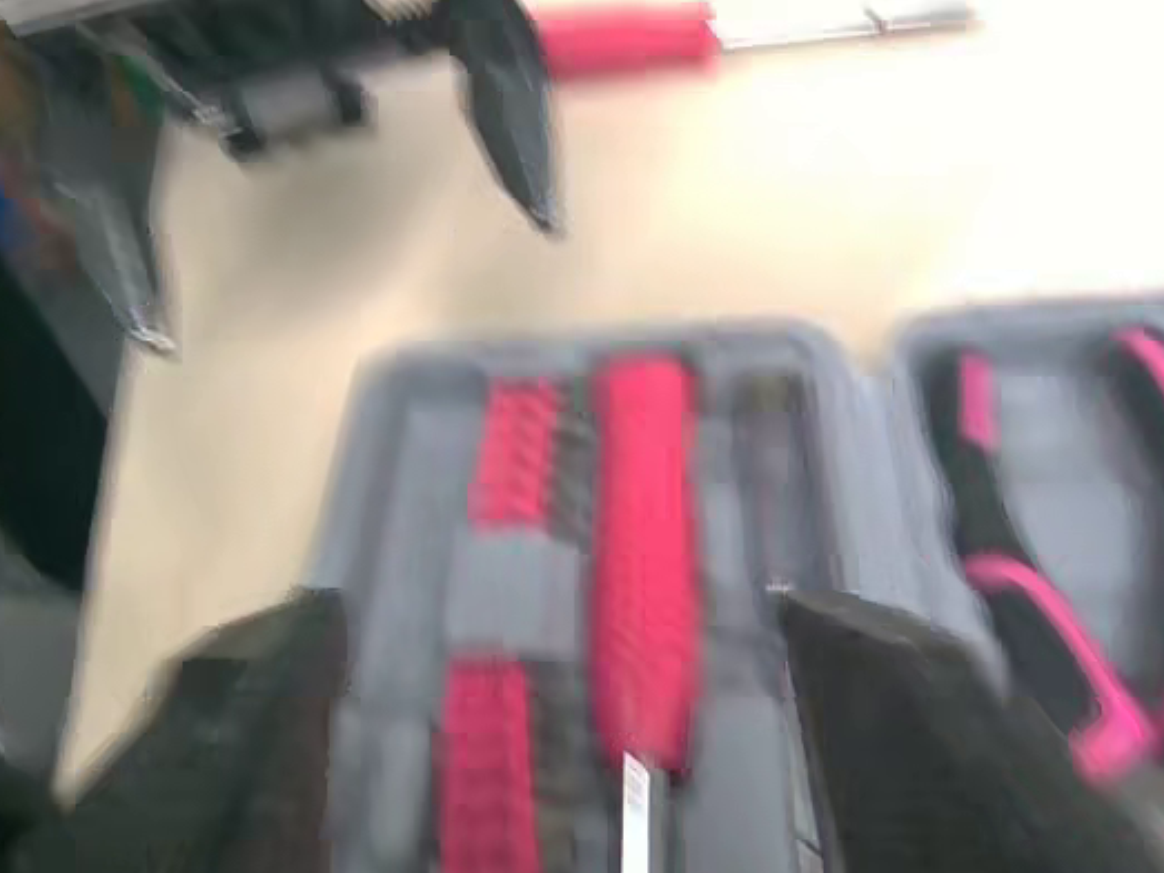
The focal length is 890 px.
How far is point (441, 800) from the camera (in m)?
0.170
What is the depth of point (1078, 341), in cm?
20.2
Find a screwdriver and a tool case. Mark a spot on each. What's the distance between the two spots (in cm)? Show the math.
Screwdriver: at (644, 569), depth: about 18.0 cm
Tool case: at (817, 484), depth: about 19.0 cm
Difference in the image plane: about 4.3 cm
Depth difference = 19.0 - 18.0 = 1.0 cm
Total distance = sqrt(difference in the image plane^2 + depth difference^2) = sqrt(4.3^2 + 1.0^2) = 4.4 cm
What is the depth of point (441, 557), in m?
0.210
